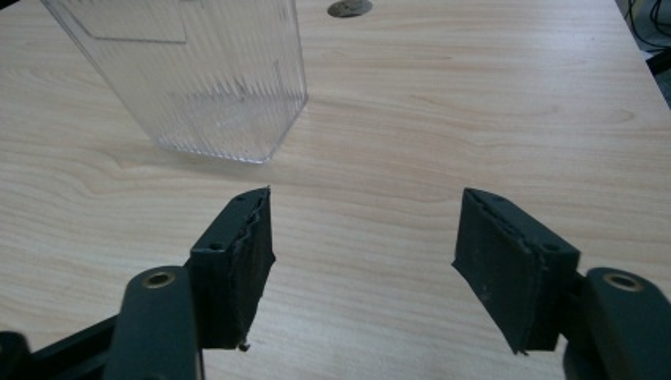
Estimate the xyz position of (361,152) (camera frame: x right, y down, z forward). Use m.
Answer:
(0.017, -0.024, 0.223)

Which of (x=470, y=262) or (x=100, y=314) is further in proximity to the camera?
(x=100, y=314)

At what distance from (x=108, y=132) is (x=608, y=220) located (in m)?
0.341

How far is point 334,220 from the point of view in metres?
0.191

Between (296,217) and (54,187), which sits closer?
(296,217)

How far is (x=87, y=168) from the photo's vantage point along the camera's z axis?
0.247 metres

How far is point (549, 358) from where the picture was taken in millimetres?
130

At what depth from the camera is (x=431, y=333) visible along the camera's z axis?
14.6 cm

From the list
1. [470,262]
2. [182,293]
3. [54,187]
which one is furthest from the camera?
[54,187]

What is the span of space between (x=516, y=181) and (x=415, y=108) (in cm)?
8.8

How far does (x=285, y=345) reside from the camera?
0.150 meters

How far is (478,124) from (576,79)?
3.47 inches

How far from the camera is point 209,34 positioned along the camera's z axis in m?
0.166

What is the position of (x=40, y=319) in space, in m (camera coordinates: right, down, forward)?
(-0.149, 0.065, 0.173)

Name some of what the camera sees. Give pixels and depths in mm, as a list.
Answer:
- container (197,75): 187 mm

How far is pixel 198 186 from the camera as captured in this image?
0.221 m

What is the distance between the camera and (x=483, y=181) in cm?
19.6

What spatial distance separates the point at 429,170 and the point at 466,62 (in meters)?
0.126
